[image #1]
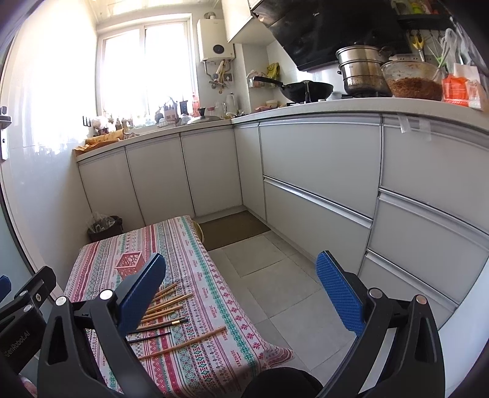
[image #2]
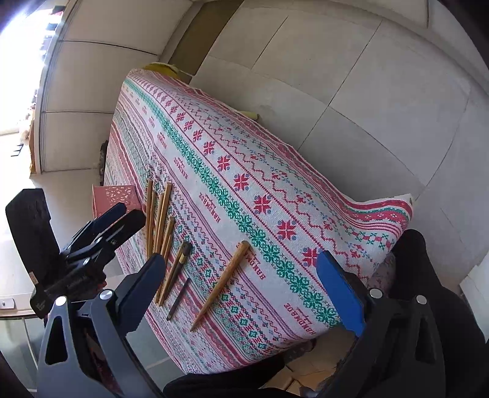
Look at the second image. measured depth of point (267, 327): 15.7 centimetres
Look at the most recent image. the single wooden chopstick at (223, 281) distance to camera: 18.7 centimetres
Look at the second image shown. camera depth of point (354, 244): 12.0 centimetres
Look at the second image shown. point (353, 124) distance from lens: 35.0 centimetres
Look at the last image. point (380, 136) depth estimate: 31.3 centimetres
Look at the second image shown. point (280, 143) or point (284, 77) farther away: Point (284, 77)
